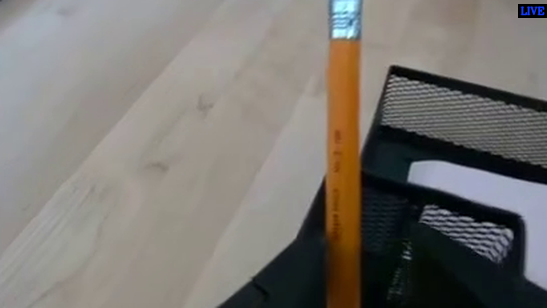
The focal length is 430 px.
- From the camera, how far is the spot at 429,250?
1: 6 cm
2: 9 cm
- 2
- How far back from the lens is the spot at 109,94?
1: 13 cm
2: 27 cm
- 2
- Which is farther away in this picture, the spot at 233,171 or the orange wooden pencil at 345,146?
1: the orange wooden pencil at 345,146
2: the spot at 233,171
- 2
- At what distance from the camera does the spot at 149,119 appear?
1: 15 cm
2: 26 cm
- 2
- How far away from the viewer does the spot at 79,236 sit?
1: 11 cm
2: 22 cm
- 2
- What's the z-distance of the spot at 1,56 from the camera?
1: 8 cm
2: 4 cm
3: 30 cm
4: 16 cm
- 3
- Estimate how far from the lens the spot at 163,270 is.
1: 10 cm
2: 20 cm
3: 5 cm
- 2
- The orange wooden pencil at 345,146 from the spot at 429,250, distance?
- 3 cm
